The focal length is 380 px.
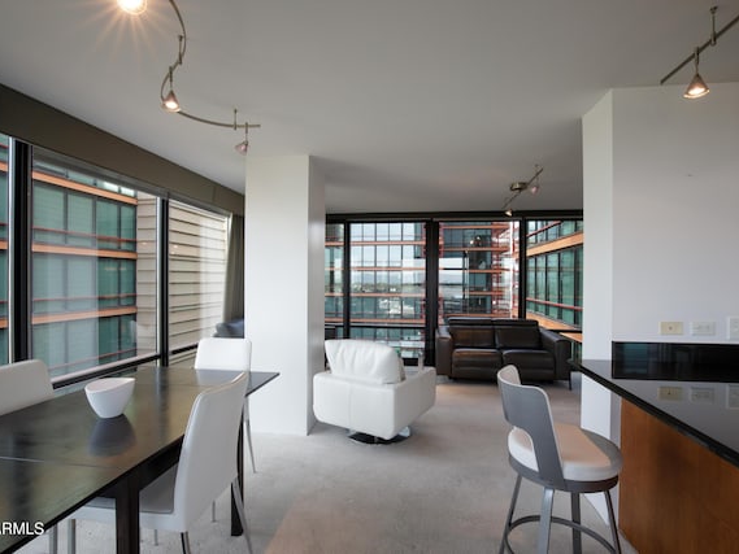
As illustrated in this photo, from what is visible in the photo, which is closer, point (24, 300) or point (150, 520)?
point (150, 520)

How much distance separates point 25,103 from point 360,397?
3065 mm

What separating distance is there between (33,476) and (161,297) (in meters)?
3.13

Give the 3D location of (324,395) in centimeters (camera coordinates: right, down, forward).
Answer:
(-40, 105, 336)

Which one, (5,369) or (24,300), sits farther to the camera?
(24,300)

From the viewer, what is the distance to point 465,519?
2.26 m

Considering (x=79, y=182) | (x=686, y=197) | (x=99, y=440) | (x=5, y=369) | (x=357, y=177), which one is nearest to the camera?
(x=99, y=440)

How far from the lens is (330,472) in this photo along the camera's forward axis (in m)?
2.78

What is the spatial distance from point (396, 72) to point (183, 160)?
254 centimetres

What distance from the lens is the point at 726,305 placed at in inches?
86.8

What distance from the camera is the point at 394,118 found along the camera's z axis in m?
2.74

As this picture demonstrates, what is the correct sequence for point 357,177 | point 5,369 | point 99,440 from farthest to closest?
point 357,177 → point 5,369 → point 99,440

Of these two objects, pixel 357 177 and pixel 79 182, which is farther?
pixel 357 177

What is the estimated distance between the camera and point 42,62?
203 cm

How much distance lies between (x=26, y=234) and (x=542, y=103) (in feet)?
11.6

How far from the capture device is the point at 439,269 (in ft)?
21.1

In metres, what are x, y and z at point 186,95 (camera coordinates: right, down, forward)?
(-1.15, -1.14, 2.38)

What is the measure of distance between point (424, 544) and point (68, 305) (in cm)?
307

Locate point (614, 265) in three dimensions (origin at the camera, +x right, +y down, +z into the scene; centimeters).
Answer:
(146, -7, 227)

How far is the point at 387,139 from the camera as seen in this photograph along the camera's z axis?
3.14 m

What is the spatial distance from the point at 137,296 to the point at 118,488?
9.68 ft

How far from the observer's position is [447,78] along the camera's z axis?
2195 mm

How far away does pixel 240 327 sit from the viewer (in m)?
4.76
